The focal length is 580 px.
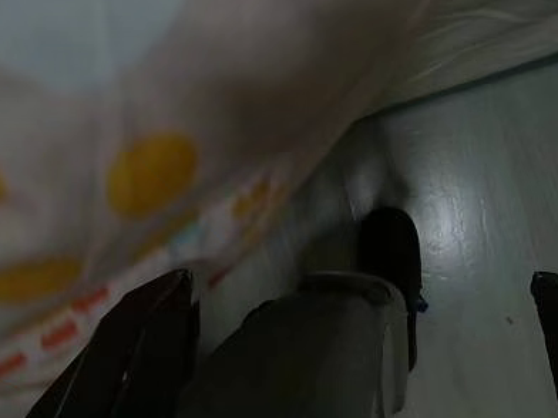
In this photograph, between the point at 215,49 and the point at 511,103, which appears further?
the point at 511,103

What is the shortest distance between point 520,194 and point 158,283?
585mm

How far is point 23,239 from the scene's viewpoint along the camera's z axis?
0.119 metres

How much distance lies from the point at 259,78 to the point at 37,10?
1.75 inches

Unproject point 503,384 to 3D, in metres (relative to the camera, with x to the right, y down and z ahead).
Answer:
(0.249, 0.195, 0.623)

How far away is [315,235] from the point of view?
0.661 meters

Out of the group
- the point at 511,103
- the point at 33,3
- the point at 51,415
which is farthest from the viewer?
the point at 511,103

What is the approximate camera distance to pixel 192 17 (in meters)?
0.112

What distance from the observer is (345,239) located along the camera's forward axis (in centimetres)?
65.5

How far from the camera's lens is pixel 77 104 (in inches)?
4.40

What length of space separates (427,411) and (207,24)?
61.9 cm

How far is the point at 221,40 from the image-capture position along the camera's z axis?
4.58 inches

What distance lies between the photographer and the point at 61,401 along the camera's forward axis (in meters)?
0.077

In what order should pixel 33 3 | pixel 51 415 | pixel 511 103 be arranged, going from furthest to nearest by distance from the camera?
pixel 511 103
pixel 33 3
pixel 51 415

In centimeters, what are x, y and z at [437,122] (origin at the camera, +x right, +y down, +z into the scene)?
(17.3, -9.4, 62.0)

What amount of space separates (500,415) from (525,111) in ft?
1.106

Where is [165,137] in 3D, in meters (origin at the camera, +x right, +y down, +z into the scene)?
(-0.023, -0.015, 0.122)

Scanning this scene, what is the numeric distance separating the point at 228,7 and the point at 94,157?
0.131 ft

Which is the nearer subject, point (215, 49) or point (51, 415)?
point (51, 415)

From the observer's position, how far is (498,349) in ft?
2.042

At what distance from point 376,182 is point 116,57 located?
55.0 centimetres

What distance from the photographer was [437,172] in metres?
0.626
